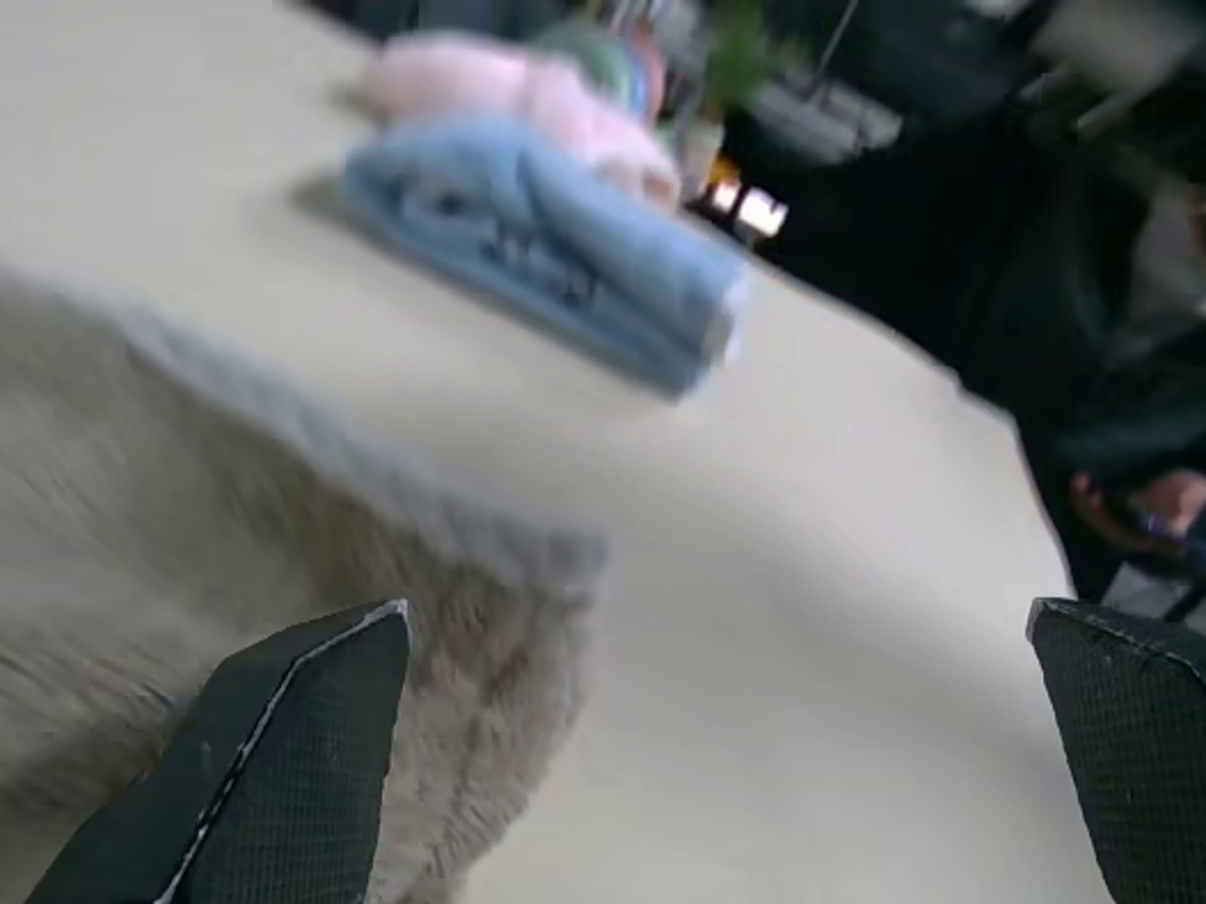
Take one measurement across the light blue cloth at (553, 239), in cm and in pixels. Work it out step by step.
Actual size ~ 15.7 cm
Endpoints: (372, 142), (731, 334)
Size in pixels = sqrt((731 - 372)**2 + (334 - 142)**2) = 407 px
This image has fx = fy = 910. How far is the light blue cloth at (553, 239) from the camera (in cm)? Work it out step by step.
Depth = focal length * actual size / size in pixels = 910 * 15.7 / 407 = 35.1 cm
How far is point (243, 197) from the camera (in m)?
0.347
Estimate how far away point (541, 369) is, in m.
0.347
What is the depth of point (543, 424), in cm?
31.2
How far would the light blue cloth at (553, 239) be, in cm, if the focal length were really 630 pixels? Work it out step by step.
Depth = focal length * actual size / size in pixels = 630 * 15.7 / 407 = 24.3 cm
